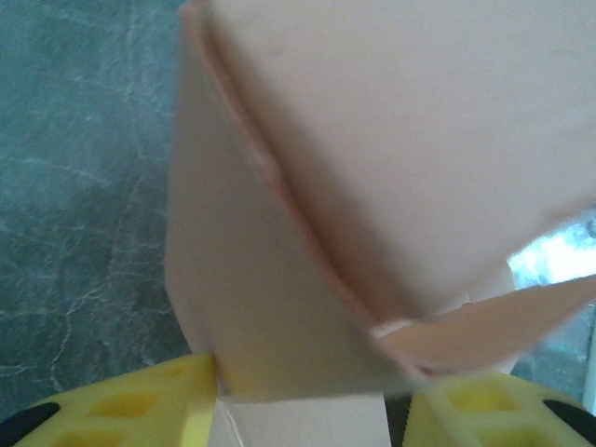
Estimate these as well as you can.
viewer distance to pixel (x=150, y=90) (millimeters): 121
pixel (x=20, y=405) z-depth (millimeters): 98
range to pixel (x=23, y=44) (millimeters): 102
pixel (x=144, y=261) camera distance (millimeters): 118
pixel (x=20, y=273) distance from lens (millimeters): 100
